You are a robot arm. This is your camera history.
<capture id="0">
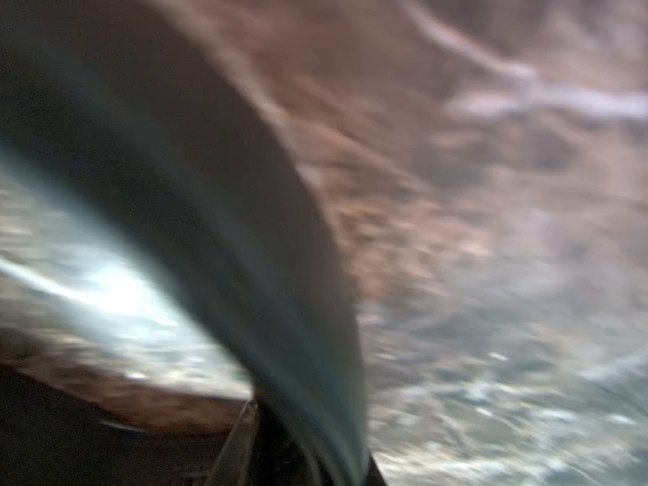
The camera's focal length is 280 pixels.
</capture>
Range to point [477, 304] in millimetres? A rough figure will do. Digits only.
78

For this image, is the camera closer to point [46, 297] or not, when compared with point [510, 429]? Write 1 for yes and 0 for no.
1

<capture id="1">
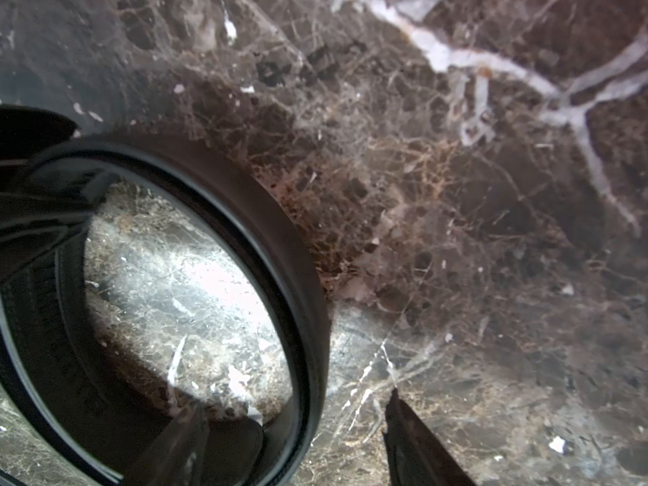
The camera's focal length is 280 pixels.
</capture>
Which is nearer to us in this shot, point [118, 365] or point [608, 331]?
point [608, 331]

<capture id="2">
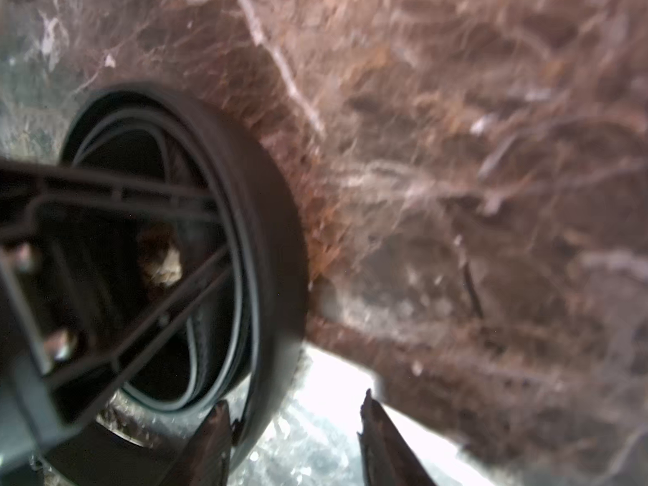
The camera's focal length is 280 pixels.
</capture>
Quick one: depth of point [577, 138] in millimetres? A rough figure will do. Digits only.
76

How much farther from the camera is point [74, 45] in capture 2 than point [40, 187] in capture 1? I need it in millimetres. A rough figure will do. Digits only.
53

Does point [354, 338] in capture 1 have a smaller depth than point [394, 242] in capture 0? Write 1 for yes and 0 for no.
0

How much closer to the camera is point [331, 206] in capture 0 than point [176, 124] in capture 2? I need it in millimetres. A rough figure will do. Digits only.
27

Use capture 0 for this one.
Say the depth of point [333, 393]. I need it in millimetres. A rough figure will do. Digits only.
85

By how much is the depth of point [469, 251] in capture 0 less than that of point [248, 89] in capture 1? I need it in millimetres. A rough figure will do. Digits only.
37

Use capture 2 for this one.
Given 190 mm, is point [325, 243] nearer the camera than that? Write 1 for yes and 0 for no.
1

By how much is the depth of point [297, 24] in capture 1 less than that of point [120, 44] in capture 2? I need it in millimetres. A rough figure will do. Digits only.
28

